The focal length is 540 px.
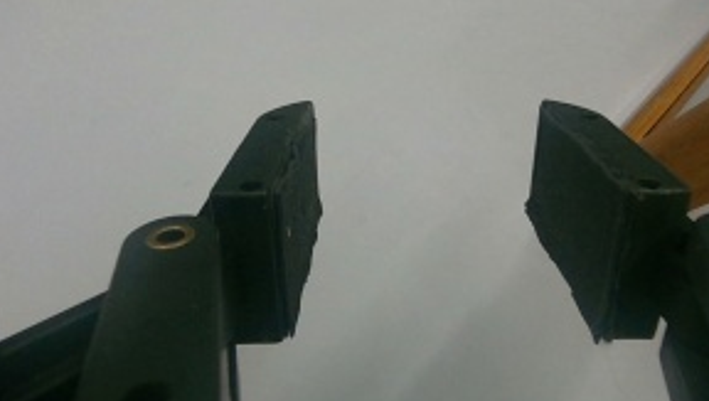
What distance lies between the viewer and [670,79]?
21.6 cm

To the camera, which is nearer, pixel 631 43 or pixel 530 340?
pixel 530 340

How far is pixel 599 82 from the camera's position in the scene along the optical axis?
217 millimetres

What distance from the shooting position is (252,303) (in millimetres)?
85

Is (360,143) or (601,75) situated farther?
(601,75)

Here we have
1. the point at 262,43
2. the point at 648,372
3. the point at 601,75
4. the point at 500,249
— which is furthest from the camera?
the point at 262,43

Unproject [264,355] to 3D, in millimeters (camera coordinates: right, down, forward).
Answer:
(-24, 41, 147)

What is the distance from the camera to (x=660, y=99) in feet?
0.674

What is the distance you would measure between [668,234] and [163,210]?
0.153m

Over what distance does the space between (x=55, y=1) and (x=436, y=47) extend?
0.637 ft

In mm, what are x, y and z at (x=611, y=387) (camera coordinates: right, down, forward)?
(67, 49, 136)

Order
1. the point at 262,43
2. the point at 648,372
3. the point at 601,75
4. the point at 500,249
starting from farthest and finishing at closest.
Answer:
the point at 262,43 > the point at 601,75 > the point at 500,249 > the point at 648,372

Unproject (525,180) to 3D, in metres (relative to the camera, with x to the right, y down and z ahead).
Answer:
(0.060, -0.007, 0.184)

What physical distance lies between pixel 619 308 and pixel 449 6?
0.696 ft

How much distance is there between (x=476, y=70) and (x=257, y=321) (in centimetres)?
17.2

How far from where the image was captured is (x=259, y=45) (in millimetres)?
242

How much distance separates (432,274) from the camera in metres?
0.161

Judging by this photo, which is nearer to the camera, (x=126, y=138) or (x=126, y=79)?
(x=126, y=138)

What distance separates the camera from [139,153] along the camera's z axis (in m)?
0.200

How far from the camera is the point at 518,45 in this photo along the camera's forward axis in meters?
0.236

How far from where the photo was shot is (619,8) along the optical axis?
0.253 metres

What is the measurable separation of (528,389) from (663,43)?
0.605 ft

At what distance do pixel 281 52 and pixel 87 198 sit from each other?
0.101 m
